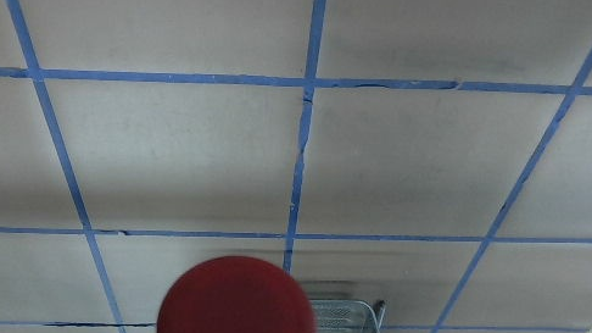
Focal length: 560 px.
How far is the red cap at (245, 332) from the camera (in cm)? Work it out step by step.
True size ≈ 3.7 cm
Opposite edges: (157, 332), (314, 332)
Size in pixels = 314 - 157 = 157 px
Distance = focal length · true size / size in pixels = 560 · 3.7 / 157 = 13.2 cm
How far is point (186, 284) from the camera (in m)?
0.14
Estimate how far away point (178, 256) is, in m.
0.71
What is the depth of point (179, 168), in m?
0.58
